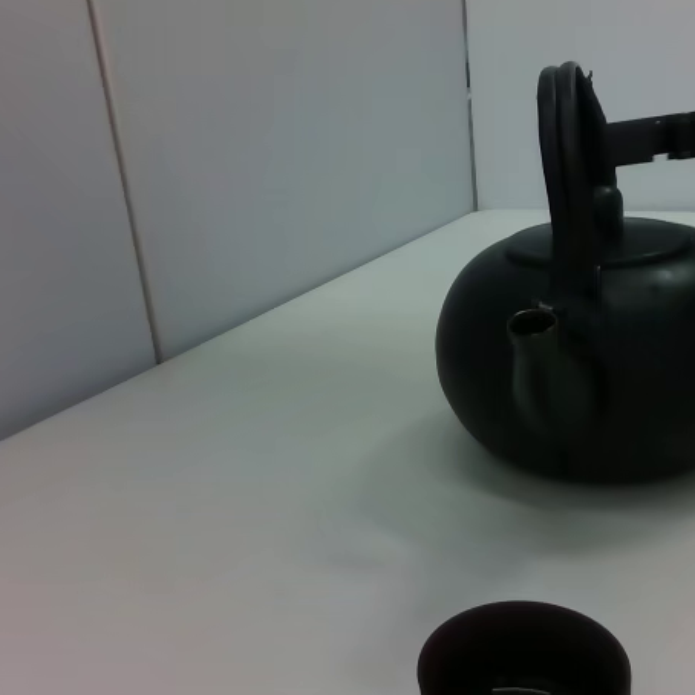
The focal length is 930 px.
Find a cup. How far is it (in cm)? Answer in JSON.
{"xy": [524, 672], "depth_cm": 23.6}
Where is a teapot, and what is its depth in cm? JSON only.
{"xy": [617, 362], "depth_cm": 32.6}
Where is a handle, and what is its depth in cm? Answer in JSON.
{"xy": [567, 163], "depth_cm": 32.9}
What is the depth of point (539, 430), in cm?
34.0
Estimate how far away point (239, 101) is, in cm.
58.5
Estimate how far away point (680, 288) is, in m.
0.33
